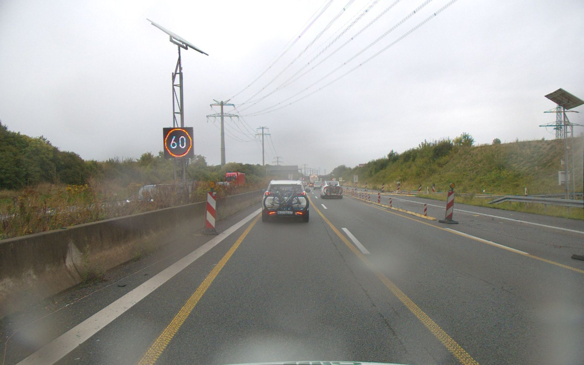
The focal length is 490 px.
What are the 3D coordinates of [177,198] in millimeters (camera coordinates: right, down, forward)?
(-4115, 613, 17002)

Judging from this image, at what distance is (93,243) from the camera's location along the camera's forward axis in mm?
7732

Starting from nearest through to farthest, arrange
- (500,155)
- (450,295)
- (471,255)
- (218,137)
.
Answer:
(450,295) < (471,255) < (218,137) < (500,155)

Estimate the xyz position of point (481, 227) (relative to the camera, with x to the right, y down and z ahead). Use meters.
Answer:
(6.37, 1.58, 16.94)

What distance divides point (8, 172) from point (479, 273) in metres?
54.7

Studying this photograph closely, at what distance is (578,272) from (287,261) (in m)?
5.15

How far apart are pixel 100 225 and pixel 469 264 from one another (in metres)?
6.66

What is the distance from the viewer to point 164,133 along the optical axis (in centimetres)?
1842

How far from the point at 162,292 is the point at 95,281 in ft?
3.94

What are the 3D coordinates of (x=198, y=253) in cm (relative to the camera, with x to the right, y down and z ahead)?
(-210, 150, 1048)

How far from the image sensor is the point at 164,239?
37.2ft

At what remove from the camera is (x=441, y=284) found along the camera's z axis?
7.46 metres

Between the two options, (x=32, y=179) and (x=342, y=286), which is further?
(x=32, y=179)

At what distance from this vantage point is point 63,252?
22.3 ft

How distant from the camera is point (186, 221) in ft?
45.7

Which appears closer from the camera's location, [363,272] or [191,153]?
[363,272]

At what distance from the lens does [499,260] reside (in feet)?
32.2

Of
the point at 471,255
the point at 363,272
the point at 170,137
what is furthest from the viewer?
the point at 170,137

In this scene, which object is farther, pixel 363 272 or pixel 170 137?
pixel 170 137

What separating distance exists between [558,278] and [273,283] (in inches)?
182

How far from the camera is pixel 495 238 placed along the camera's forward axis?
13792mm

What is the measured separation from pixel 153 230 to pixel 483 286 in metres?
6.98

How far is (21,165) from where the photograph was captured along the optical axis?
54375 millimetres
